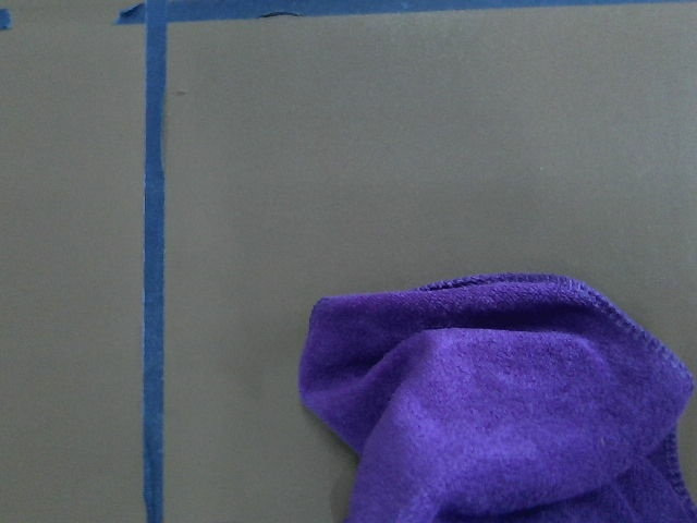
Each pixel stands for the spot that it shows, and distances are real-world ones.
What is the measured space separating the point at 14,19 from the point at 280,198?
0.506 ft

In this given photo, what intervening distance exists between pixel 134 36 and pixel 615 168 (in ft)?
0.73

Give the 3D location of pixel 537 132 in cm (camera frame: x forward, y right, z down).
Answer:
(21.8, 8.1, -5.5)

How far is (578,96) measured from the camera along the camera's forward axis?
216 millimetres

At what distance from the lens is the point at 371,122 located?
223 millimetres

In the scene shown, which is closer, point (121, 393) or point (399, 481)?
point (399, 481)

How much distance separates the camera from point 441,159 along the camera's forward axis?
22.1 centimetres

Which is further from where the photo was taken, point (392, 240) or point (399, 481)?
point (392, 240)

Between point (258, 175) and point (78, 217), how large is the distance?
8.7 centimetres

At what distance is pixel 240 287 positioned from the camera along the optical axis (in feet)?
0.75

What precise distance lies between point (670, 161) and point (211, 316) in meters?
0.21

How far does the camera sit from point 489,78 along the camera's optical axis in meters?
0.22

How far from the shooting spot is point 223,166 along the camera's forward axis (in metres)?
0.23

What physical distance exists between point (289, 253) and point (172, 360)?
7.3 cm

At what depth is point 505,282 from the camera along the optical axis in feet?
0.67

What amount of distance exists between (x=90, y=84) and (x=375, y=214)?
14.5cm

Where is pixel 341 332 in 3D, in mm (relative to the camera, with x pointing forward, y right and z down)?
(209, -4, 30)

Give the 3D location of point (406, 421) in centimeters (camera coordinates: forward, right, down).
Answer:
(16.0, 1.8, 5.1)

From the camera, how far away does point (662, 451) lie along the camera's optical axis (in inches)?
8.05

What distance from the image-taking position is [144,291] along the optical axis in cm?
23.2
